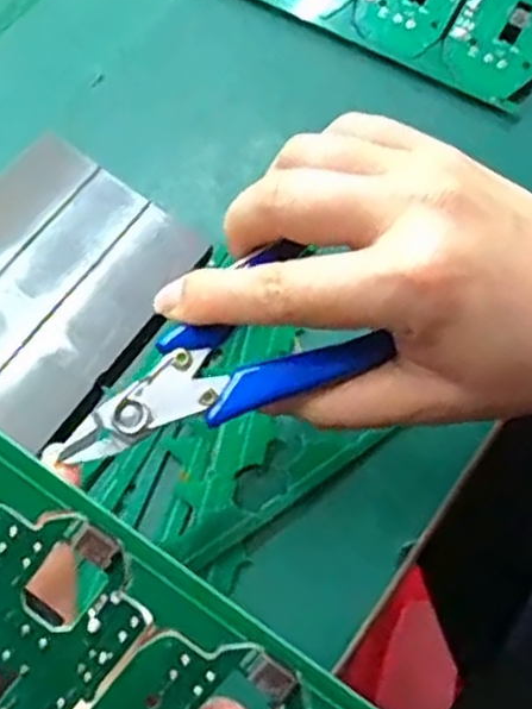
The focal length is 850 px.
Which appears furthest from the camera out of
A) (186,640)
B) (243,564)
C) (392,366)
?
(243,564)

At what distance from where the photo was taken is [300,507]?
0.343 meters

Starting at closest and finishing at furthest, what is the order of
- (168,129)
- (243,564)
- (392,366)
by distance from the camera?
(392,366)
(243,564)
(168,129)

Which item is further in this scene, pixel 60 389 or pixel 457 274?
pixel 60 389

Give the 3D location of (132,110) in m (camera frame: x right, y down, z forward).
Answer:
(-0.065, -0.119, 0.398)

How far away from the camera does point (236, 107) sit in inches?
15.88

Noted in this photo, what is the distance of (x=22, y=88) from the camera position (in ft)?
1.300

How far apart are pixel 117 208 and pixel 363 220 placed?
0.165 meters

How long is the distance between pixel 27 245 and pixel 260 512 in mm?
149

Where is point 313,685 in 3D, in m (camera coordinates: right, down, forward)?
(0.010, 0.072, 0.199)

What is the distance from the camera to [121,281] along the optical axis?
36.1 centimetres

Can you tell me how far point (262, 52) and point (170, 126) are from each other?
0.062m

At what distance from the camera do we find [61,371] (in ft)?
1.142

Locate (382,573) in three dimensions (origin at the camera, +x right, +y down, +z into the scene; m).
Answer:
(0.044, 0.082, 0.342)

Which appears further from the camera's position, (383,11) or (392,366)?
(383,11)

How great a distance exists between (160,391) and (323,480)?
0.352 feet

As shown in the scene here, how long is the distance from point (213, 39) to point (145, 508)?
0.230 m

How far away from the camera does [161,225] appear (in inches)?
14.55

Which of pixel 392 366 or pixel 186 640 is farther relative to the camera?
pixel 392 366

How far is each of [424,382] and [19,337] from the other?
0.177m

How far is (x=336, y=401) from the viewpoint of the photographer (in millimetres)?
268

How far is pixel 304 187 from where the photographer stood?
24.2 centimetres

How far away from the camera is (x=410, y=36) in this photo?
41.2 centimetres
